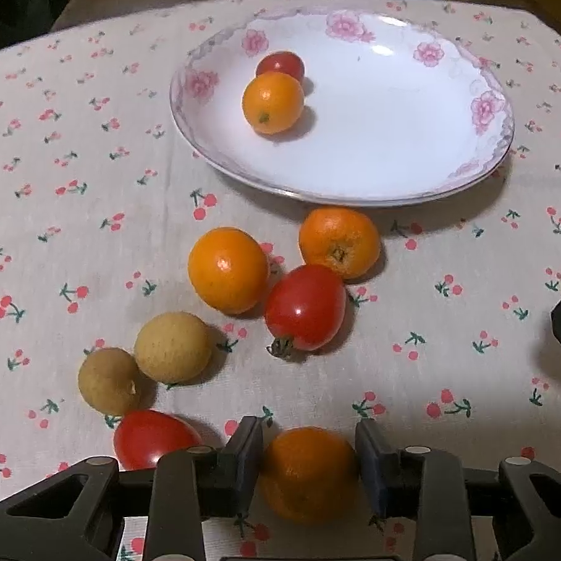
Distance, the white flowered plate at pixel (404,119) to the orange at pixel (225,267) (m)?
0.151
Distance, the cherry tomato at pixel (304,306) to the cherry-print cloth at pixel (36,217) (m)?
0.160
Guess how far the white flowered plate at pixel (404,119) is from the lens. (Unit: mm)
250
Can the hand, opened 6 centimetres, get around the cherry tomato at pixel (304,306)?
yes
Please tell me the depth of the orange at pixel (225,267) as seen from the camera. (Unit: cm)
17.6
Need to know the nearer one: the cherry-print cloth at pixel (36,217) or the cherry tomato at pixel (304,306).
cherry tomato
